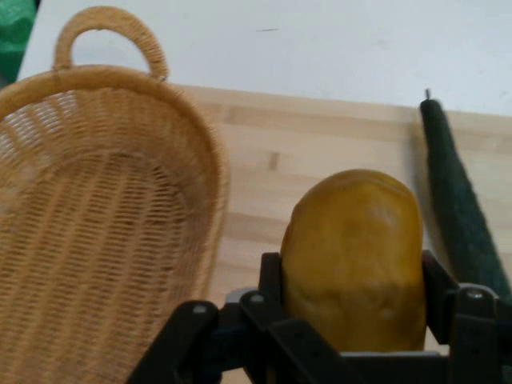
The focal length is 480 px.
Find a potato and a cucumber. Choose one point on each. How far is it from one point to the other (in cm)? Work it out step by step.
Potato: pixel (353, 255), depth ≈ 15.7 cm
Cucumber: pixel (460, 208), depth ≈ 37.4 cm
Gap in the image plane ≈ 12.5 cm
Depth gap = 37.4 − 15.7 = 21.7 cm
Straight-line distance = √(gap in the image plane² + depth gap²) = √(12.5² + 21.7²) = 25.0 cm
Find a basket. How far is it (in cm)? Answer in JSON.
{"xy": [104, 240], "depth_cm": 42.5}
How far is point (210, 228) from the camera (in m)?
0.346
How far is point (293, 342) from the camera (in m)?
0.107
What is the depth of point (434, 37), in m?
0.509
